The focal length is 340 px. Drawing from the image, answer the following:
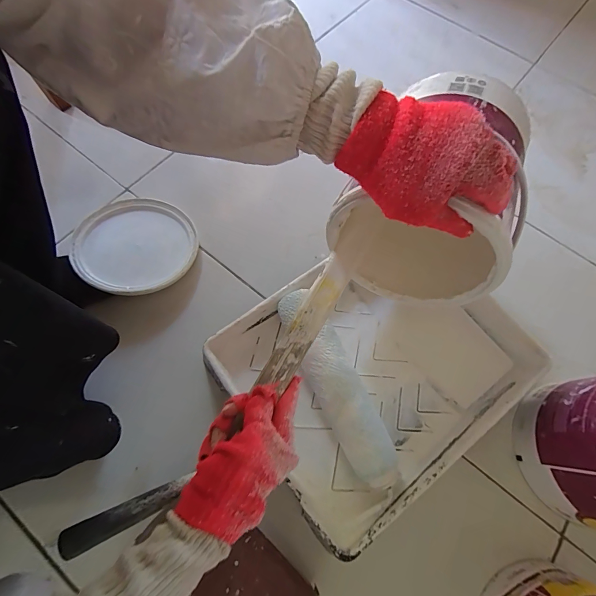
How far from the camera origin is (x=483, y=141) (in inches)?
8.75

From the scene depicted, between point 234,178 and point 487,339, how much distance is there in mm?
484

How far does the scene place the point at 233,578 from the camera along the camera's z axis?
348mm

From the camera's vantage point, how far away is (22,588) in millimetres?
218

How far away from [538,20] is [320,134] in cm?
89.3

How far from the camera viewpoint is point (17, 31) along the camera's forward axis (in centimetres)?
20.9

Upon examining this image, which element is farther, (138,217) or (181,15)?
(138,217)

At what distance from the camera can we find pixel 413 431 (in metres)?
0.42

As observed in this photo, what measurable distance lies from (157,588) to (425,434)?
0.32 metres

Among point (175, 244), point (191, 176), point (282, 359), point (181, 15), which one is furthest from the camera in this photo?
point (191, 176)

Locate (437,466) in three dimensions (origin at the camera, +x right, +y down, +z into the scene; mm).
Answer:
(156, 188, 375)

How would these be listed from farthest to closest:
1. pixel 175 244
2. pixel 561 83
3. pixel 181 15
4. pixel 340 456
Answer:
pixel 561 83 > pixel 175 244 > pixel 340 456 > pixel 181 15

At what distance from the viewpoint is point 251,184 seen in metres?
0.59

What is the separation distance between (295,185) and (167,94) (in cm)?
35.9

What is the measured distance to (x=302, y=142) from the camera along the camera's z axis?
26.5 cm

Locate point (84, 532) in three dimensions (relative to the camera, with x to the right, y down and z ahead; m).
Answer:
(-0.191, 0.209, 0.300)

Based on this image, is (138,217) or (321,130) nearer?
(321,130)

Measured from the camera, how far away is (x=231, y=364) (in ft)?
1.44

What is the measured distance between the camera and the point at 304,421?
41.8 cm

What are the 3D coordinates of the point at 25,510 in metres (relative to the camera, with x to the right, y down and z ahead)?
(-0.329, 0.258, 0.406)

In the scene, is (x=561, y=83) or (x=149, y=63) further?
(x=561, y=83)

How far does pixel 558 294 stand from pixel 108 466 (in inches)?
28.45

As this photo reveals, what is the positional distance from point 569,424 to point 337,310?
29.3 centimetres
